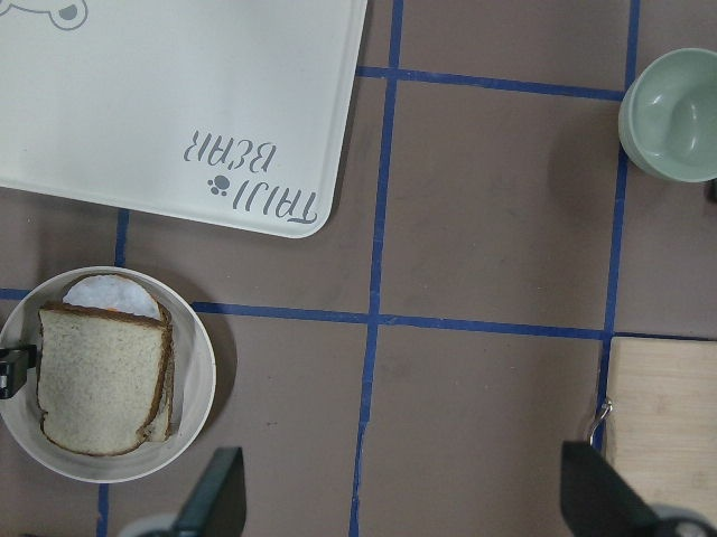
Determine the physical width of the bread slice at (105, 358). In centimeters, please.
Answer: Around 11.0 cm.
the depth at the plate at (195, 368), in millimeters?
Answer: Around 501 mm.
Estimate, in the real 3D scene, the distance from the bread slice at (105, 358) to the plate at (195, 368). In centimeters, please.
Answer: Around 8.0 cm.
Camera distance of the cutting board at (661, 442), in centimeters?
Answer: Around 50.5 cm.
